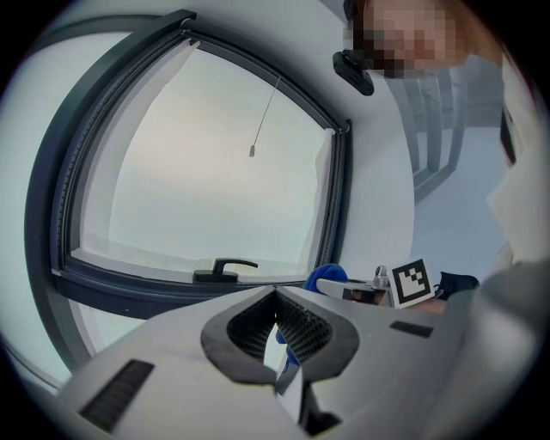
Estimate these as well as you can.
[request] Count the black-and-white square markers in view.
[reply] There is one black-and-white square marker.
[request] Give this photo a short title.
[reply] Gripper beside a bright window
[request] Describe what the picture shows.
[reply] A fisheye view shows dark gripper jaws in front of a dark-framed window, with a blue object, a patterned square marker and a person with a blurred face on the right.
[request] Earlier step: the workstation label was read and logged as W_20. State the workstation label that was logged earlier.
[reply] The logged workstation label was W_20.
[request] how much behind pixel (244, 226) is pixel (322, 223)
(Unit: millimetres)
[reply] 151
